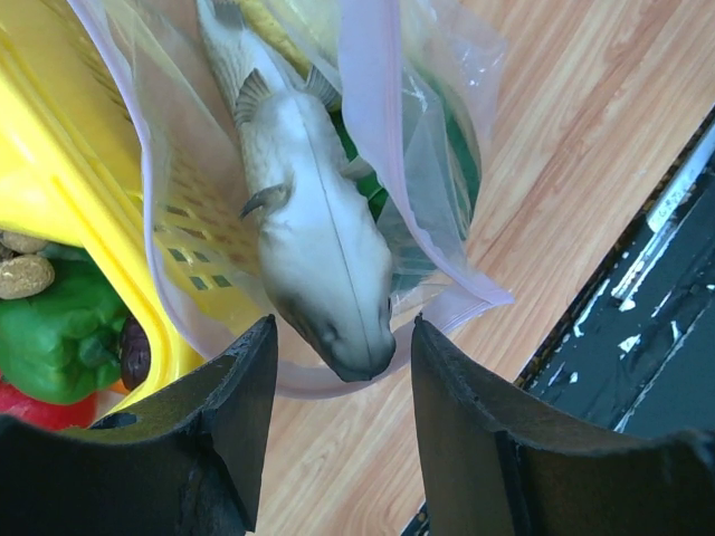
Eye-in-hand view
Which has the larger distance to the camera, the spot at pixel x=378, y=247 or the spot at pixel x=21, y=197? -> Of the spot at pixel x=378, y=247 and the spot at pixel x=21, y=197, the one farther from the camera is the spot at pixel x=21, y=197.
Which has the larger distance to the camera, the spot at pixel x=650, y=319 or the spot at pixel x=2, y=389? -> Of the spot at pixel x=650, y=319 and the spot at pixel x=2, y=389, the one farther from the camera is the spot at pixel x=650, y=319.
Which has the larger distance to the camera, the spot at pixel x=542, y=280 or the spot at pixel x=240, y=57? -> Of the spot at pixel x=542, y=280 and the spot at pixel x=240, y=57, the one farther from the camera is the spot at pixel x=542, y=280.
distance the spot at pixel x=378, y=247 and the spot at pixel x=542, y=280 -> The vector from the spot at pixel x=378, y=247 to the spot at pixel x=542, y=280 has a length of 0.250 m.
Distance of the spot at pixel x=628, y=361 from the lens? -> The estimated depth of the spot at pixel x=628, y=361 from the camera is 0.338 m.
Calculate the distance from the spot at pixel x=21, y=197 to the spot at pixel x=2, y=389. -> Taking depth into account, the spot at pixel x=21, y=197 and the spot at pixel x=2, y=389 are 0.137 m apart.
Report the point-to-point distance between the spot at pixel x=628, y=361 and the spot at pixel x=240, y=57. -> distance from the spot at pixel x=628, y=361 to the spot at pixel x=240, y=57 is roughly 0.321 m
